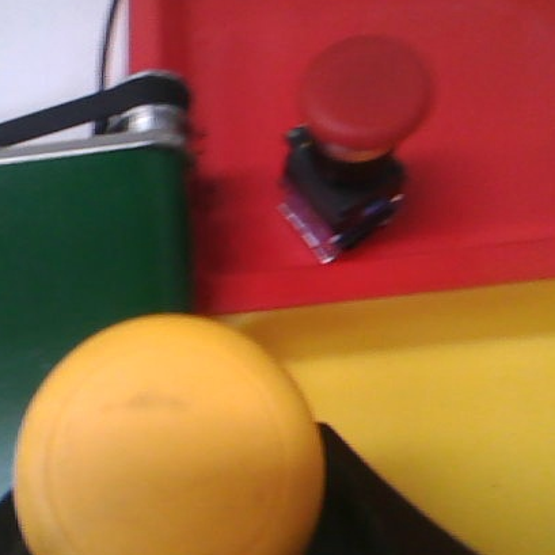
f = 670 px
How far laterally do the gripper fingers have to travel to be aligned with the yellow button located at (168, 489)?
left: 0.5 cm

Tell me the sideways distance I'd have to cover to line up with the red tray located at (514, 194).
right: 12.4 cm

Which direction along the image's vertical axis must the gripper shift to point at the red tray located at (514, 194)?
up

